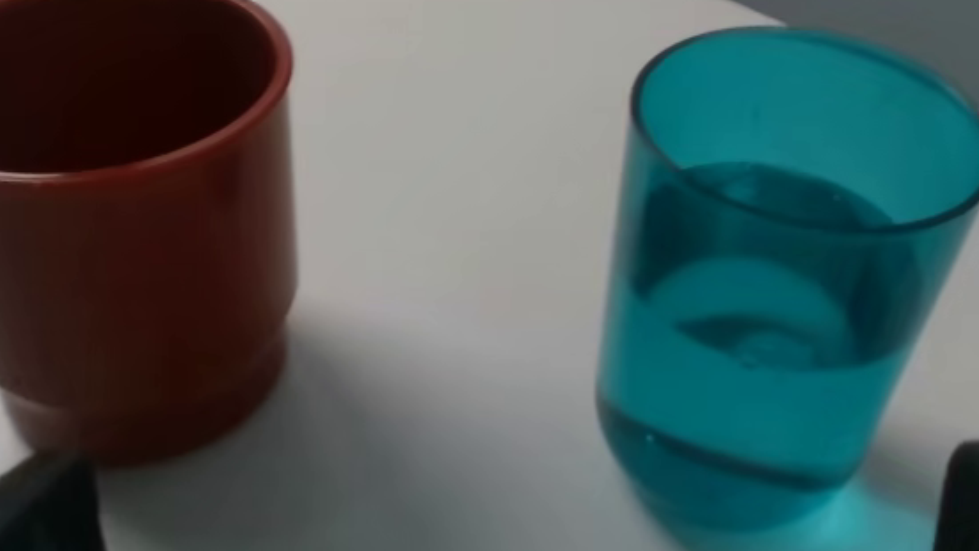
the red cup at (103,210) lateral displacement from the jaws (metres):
left by 0.069
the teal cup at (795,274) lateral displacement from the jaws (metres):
right by 0.058
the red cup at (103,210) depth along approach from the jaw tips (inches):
3.4
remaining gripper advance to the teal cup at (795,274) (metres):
0.081
